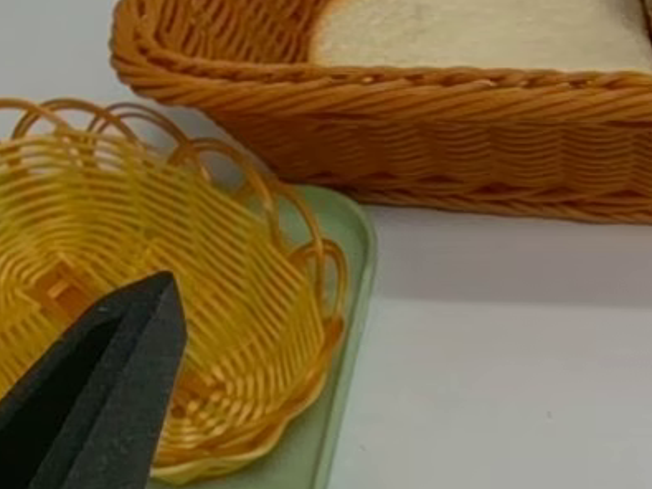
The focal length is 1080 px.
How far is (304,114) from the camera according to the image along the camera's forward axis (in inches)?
13.45

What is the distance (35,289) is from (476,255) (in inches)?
6.13

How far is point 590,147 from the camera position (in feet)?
1.146

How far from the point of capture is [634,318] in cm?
36.6

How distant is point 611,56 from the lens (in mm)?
408

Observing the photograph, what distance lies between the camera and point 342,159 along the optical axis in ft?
1.279

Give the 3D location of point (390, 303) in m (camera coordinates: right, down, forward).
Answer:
(0.024, 0.021, 0.388)

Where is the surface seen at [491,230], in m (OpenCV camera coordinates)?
(0.063, -0.005, 0.406)

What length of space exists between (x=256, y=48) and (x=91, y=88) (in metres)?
0.095

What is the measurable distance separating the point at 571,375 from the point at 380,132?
10.3cm

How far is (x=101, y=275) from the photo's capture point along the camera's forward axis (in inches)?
15.41

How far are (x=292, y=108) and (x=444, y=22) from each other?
0.121m

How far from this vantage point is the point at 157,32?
37.6 cm

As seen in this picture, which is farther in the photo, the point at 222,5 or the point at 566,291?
the point at 222,5

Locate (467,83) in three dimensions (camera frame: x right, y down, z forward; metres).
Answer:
(0.044, -0.048, 0.329)

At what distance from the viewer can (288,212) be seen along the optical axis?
0.374m

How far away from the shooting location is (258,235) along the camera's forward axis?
1.171ft

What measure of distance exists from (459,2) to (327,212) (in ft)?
0.354

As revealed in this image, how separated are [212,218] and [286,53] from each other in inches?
4.56
